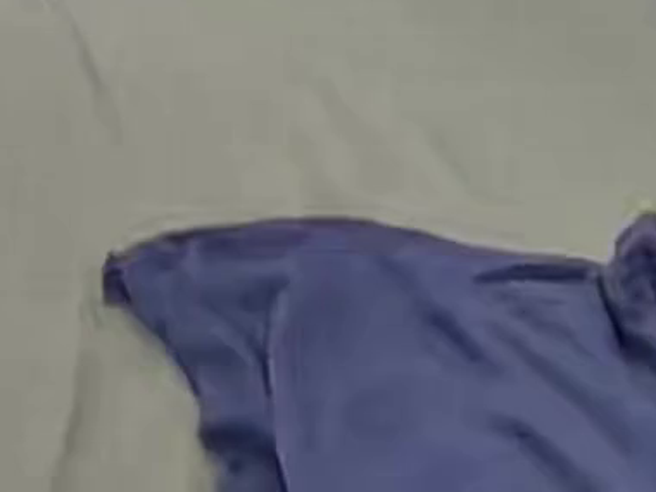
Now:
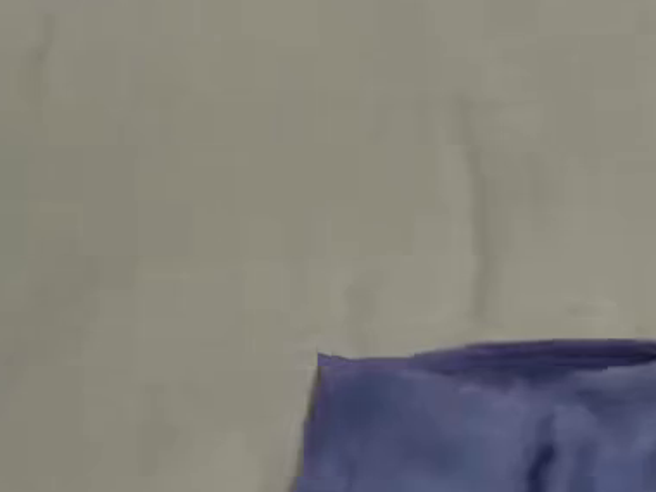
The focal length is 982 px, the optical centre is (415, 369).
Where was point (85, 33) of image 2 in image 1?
out of view
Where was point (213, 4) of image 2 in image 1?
out of view
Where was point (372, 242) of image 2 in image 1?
out of view
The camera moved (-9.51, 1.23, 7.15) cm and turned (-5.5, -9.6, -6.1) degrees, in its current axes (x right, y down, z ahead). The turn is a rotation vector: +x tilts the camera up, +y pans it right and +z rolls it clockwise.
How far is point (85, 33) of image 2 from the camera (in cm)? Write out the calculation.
Same point in image 1: out of view, so can't triangulate
Depth by eye ≈ 46.6 cm
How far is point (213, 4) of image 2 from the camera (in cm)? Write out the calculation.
Same point in image 1: out of view, so can't triangulate
Depth by eye ≈ 49.7 cm
